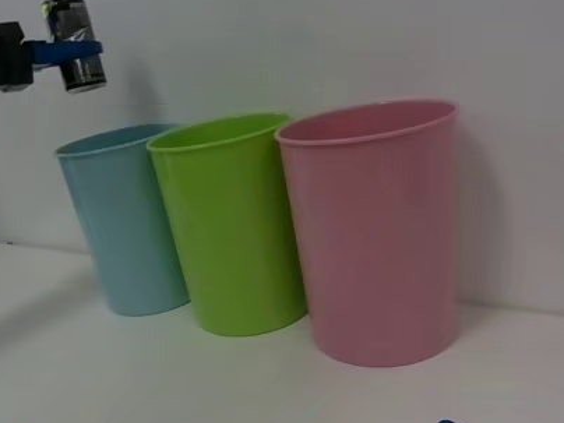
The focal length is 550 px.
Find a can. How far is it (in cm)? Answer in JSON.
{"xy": [70, 20], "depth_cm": 56.1}
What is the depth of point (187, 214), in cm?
53.8
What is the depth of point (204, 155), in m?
0.495
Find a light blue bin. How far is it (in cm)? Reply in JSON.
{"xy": [127, 215], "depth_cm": 62.0}
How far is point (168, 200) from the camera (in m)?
0.554
